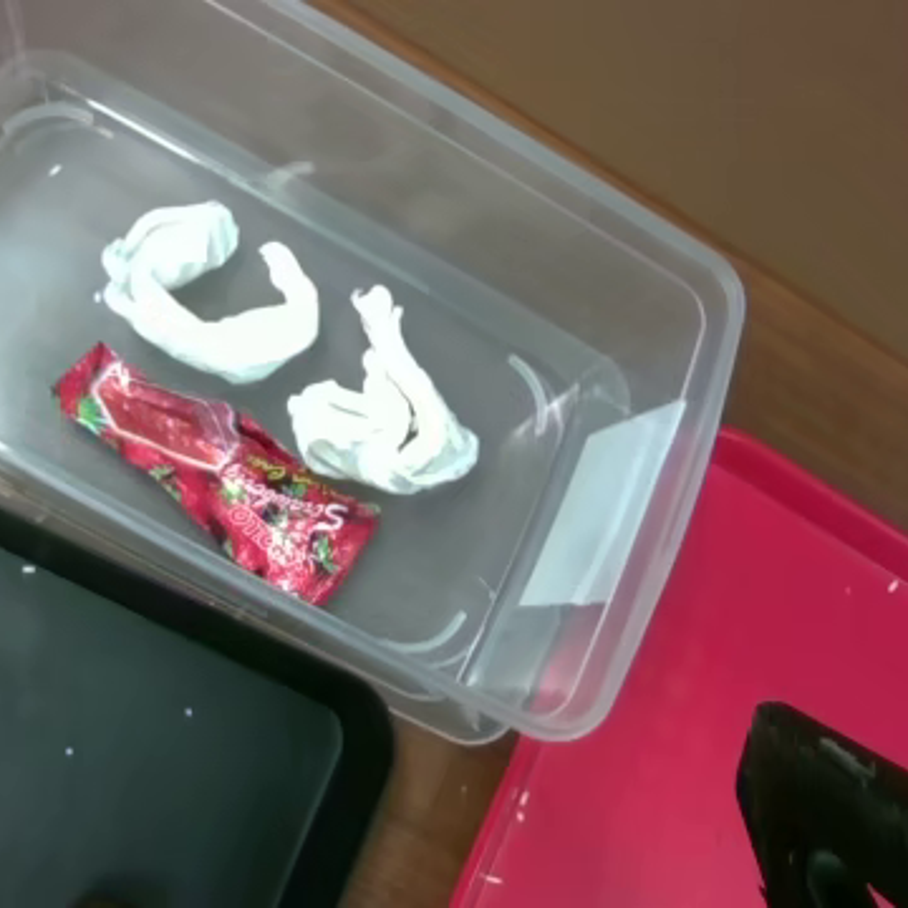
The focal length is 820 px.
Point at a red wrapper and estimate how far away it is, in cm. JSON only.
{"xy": [288, 528], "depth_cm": 32.2}
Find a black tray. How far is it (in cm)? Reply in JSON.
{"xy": [210, 793], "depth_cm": 30.5}
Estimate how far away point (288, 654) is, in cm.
30.3
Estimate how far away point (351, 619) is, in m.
0.329
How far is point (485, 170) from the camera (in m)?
0.309
